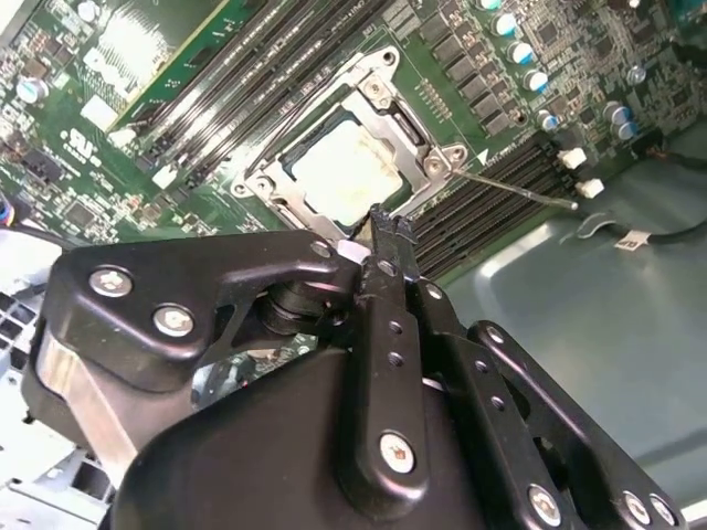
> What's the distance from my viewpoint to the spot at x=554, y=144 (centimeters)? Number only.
19.8
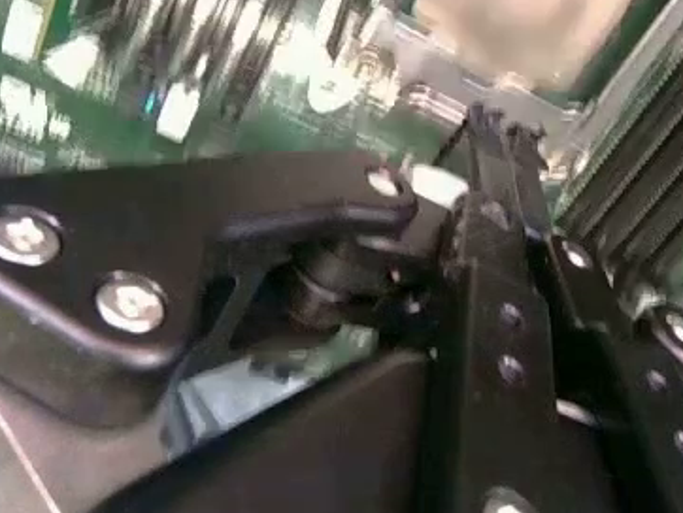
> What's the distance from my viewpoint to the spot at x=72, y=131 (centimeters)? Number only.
19.8
